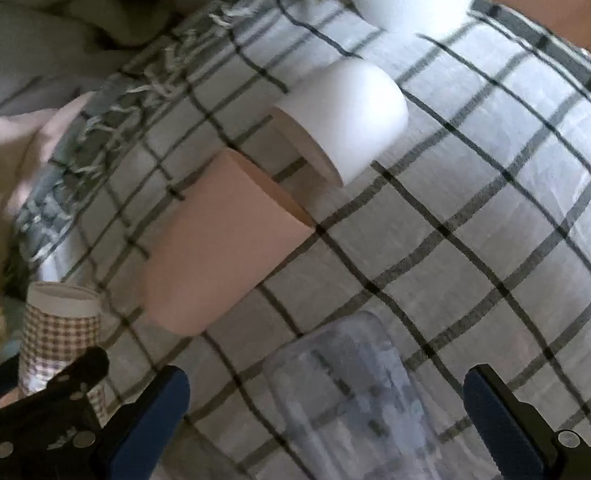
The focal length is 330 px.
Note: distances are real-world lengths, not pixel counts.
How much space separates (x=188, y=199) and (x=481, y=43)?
10.26 inches

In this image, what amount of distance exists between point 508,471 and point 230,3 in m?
0.41

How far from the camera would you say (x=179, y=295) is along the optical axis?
189 mm

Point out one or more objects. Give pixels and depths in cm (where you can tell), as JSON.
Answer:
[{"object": "cloth", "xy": [538, 225], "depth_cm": 17.6}, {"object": "pink cup", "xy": [218, 252], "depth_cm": 17.9}, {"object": "white cup", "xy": [348, 122], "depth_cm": 17.5}, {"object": "clear plastic cup", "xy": [364, 442]}]

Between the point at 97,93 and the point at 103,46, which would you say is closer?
the point at 103,46

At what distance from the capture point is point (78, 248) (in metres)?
0.32

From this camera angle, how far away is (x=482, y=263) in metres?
0.18

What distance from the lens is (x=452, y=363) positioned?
177mm

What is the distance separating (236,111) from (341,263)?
164 mm

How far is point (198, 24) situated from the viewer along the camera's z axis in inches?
11.27

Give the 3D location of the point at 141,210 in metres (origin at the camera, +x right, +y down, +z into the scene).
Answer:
(-0.143, -0.030, 0.288)

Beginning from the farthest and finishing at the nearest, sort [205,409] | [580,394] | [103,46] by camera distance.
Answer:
[103,46], [205,409], [580,394]

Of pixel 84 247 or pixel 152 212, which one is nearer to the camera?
pixel 152 212

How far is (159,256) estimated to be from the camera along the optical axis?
0.631 ft

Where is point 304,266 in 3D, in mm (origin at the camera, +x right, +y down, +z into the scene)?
(6, 18, 224)

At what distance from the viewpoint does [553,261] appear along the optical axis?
6.60 inches

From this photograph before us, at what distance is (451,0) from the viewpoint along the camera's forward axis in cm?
19.8

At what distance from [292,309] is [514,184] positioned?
17.3cm
